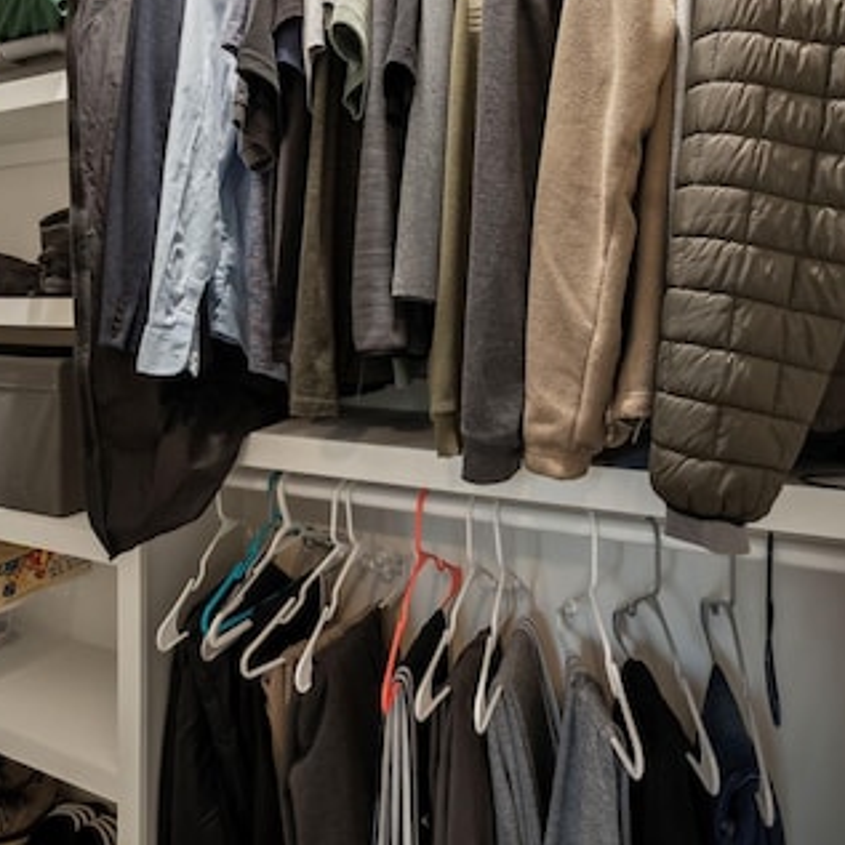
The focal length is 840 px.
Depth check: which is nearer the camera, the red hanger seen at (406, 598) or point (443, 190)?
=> Point (443, 190).
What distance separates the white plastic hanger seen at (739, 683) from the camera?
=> 874 mm.
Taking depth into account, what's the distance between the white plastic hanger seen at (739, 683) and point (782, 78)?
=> 642 mm.
